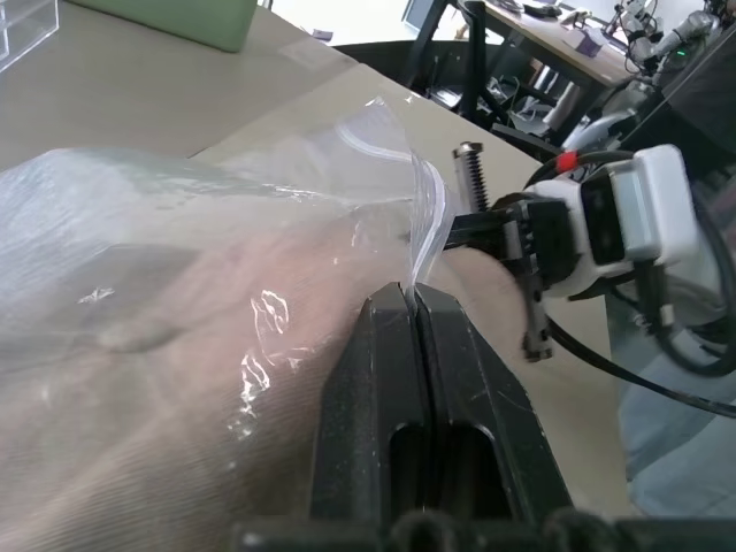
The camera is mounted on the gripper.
The estimated depth of the spot at (290, 61) from the camera is 21.0 inches.
The distance separating the spot at (547, 275) and the spot at (399, 323) is roughly 6.0 inches.
Between the spot at (399, 323) and the spot at (337, 75), the one closer to the camera is the spot at (399, 323).
